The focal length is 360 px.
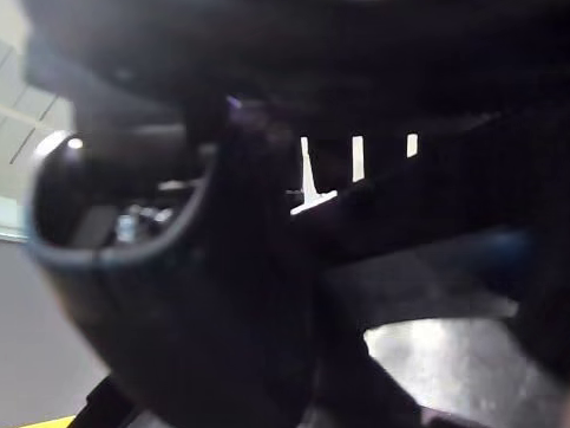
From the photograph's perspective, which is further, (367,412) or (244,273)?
(367,412)

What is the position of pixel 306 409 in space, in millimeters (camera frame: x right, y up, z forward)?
(5, -46, 86)

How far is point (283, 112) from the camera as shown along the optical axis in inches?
2.60

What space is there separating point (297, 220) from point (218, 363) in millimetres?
32

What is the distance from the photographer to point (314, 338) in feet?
0.27

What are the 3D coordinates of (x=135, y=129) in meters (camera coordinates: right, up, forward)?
(-0.024, 0.014, 0.060)

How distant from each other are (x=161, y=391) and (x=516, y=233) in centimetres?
8.5

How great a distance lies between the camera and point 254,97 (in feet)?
0.20

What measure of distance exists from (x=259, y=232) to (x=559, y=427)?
0.332 feet

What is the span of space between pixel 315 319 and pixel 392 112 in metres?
0.05

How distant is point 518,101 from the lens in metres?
0.06

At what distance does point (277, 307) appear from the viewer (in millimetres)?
72

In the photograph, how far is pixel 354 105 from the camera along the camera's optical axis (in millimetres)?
63

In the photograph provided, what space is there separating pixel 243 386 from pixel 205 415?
14 millimetres

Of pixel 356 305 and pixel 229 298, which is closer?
pixel 229 298

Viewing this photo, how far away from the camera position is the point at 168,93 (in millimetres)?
59

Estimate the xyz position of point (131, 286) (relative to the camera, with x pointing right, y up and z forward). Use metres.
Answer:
(-0.020, -0.010, 0.051)

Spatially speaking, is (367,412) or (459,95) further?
(367,412)

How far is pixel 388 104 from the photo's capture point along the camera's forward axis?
6.2cm

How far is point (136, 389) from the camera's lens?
0.07 metres
